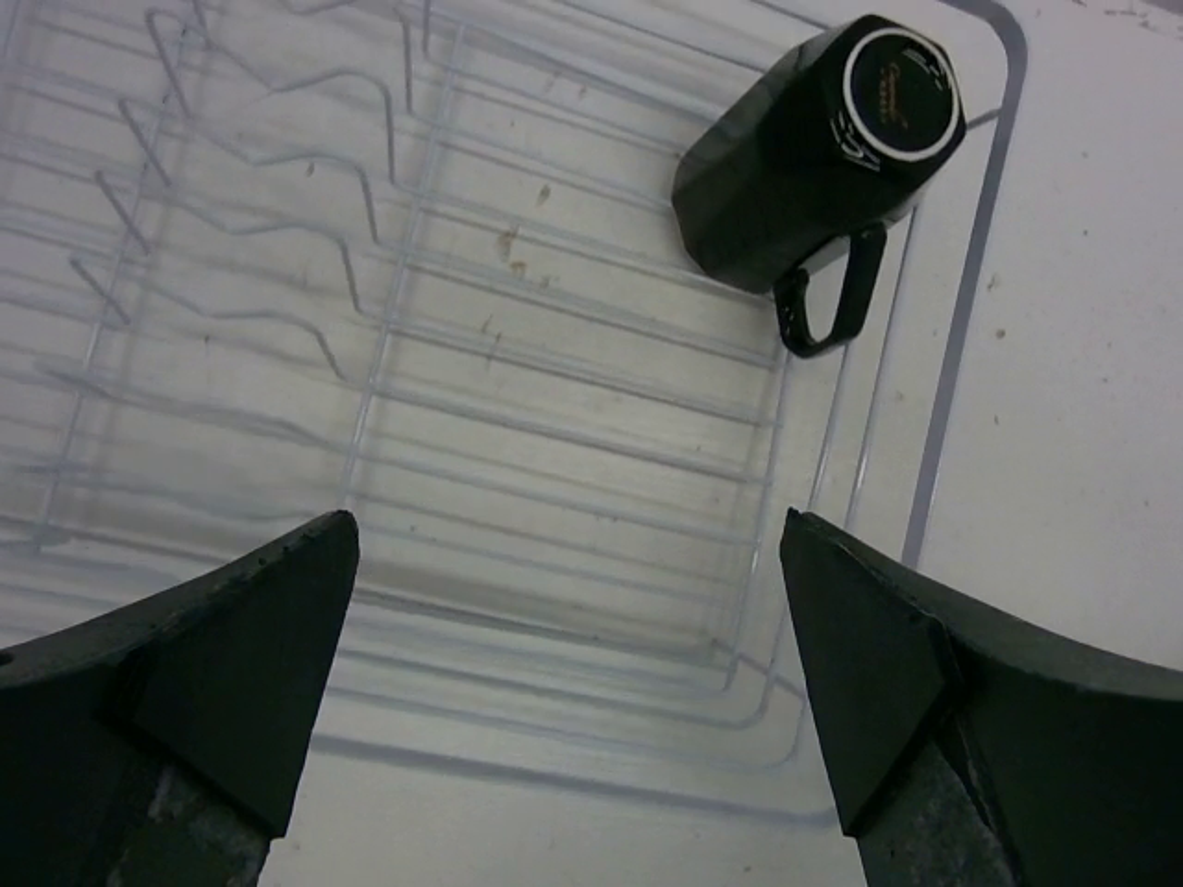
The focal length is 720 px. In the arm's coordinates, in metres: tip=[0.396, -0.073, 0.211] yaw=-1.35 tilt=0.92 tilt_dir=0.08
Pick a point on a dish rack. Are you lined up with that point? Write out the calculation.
Dish rack: pixel (342, 254)
Where the gripper would land if lowered straight down: (503, 526)
Gap right in the image ≈ -0.076 m
Gap up in the image ≈ 0.125 m
Image right, in the arm's axes = (cos(yaw), sin(yaw)) = (cos(-1.35), sin(-1.35)) = (0.219, -0.976)
Image up, in the arm's axes = (-sin(yaw), cos(yaw)) = (0.976, 0.219)
Move = gap right · image right + gap up · image up = -0.076 · (0.219, -0.976) + 0.125 · (0.976, 0.219) = (0.105, 0.102) m
New position = tip + move = (0.396, -0.073) + (0.105, 0.102) = (0.501, 0.029) m
Length of the move = √(0.105² + 0.102²) = 0.146 m
Lined up (within 0.02 m)? 0.146 ≥ 0.02, so no
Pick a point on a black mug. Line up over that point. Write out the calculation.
Black mug: pixel (827, 148)
Where the gripper would land if lowered straight down: (503, 526)
Gap right in the image ≈ 0.100 m
Gap up in the image ≈ 0.133 m
Image right, in the arm's axes = (cos(yaw), sin(yaw)) = (cos(-1.35), sin(-1.35)) = (0.219, -0.976)
Image up, in the arm's axes = (-sin(yaw), cos(yaw)) = (0.976, 0.219)
Move = gap right · image right + gap up · image up = 0.100 · (0.219, -0.976) + 0.133 · (0.976, 0.219) = (0.152, -0.068) m
New position = tip + move = (0.396, -0.073) + (0.152, -0.068) = (0.548, -0.141) m
Length of the move = √(0.152² + (-0.068)²) = 0.167 m
Lined up already (within 0.02 m)? 0.167 ≥ 0.02, so no
